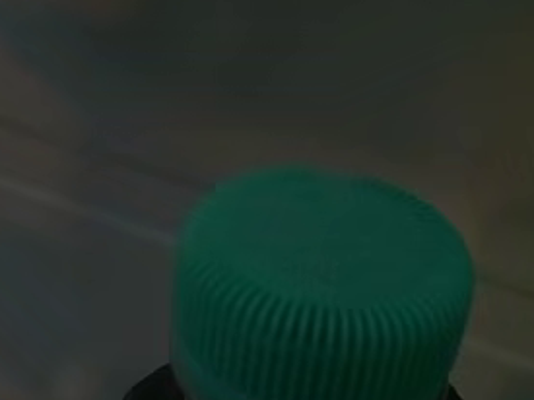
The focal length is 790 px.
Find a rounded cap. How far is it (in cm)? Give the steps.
Pixel: (325, 284)
Edge pixels: (176, 291), (460, 337)
Apparent size = sqrt((460 - 176)**2 + (337 - 291)**2) = 288 px
True size ~ 2.6 cm
Distance from the camera = focal length * true size / apparent size = 790 * 2.6 / 288 = 7.1 cm
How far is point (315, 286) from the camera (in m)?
0.07
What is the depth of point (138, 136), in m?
0.20
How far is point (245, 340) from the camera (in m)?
0.07
